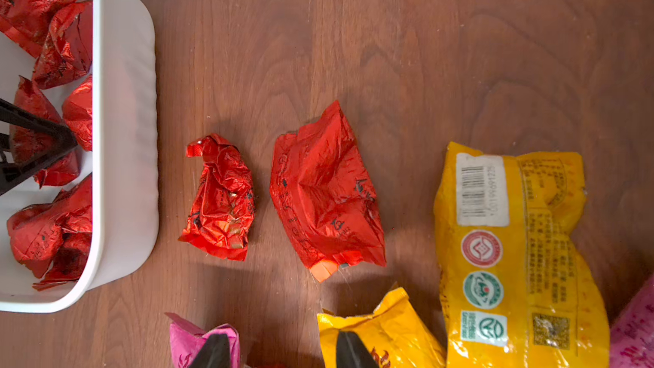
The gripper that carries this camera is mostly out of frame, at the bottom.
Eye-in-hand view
Prompt: Can you tell me the distance from the gripper's fingers to the red crinkly foil tea bag at pixel (x=322, y=191)?
Response: 9.0 centimetres

Prompt: left or right for the white barcode label at pixel (x=480, y=172)
Response: Right

Prompt: Still short of the white barcode label at pixel (x=480, y=172) after the jaws advance 4 centimetres straight ahead?
Response: Yes

